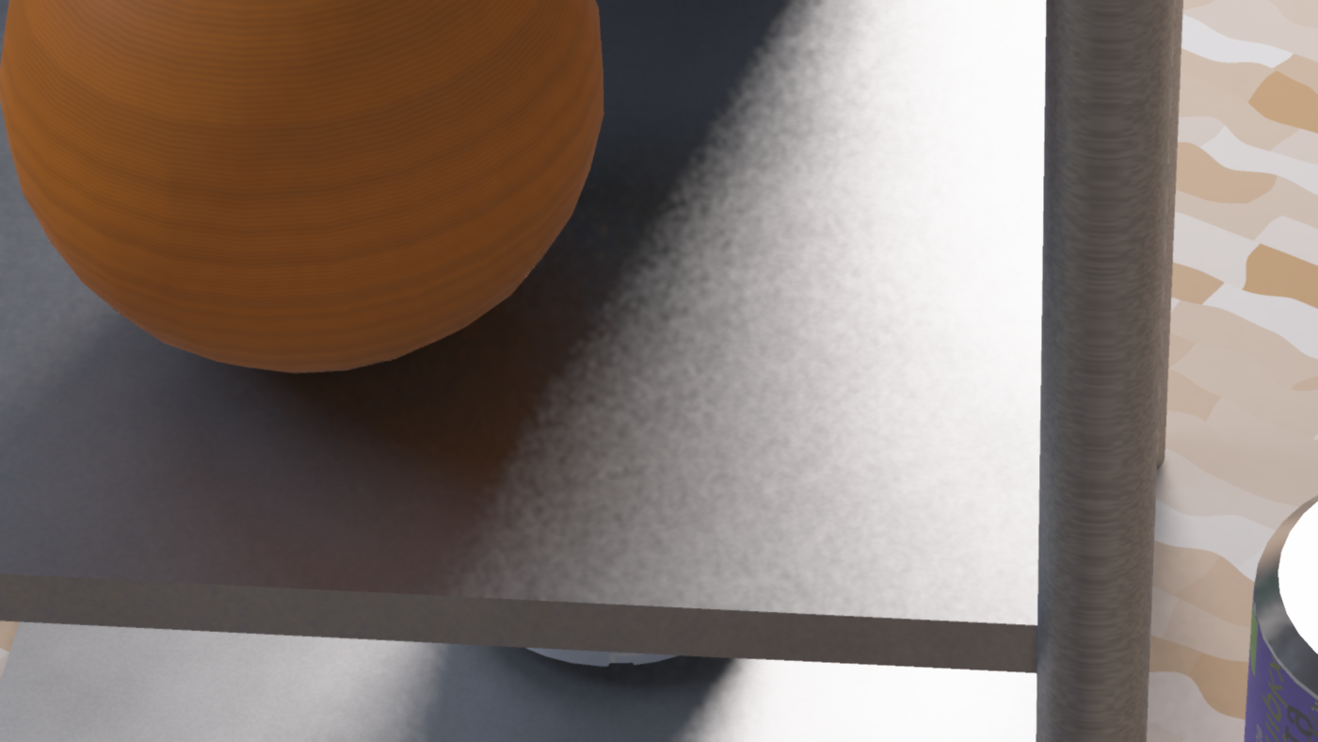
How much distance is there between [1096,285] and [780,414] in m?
0.090

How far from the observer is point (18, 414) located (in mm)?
584

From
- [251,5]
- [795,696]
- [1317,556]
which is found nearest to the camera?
[251,5]

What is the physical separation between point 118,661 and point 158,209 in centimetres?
34.8

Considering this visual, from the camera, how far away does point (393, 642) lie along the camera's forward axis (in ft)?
2.882

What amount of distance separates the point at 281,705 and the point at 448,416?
0.298m

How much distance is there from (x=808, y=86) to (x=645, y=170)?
3.0 cm

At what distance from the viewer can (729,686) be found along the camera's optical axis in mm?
864

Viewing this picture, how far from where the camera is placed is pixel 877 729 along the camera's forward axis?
853 mm

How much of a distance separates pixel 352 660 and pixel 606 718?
0.056 metres

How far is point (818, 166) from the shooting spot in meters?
0.616

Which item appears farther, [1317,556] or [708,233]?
[1317,556]

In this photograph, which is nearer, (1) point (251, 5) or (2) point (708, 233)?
(1) point (251, 5)

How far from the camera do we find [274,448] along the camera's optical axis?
0.576 m

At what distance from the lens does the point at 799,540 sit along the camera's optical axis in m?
0.558

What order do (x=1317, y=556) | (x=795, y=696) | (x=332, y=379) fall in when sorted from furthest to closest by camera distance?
(x=795, y=696) → (x=1317, y=556) → (x=332, y=379)

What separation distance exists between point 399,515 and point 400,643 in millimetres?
316

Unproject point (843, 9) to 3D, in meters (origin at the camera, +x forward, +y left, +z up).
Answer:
(0.643, -0.028, 0.055)

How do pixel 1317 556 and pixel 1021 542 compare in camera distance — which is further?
pixel 1317 556

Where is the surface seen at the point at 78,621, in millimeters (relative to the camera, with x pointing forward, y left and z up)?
(565, 78, -34)

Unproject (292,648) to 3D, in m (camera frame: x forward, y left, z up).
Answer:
(0.879, 0.076, -0.058)

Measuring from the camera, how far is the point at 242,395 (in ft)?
1.918

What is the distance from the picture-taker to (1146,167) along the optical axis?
485mm
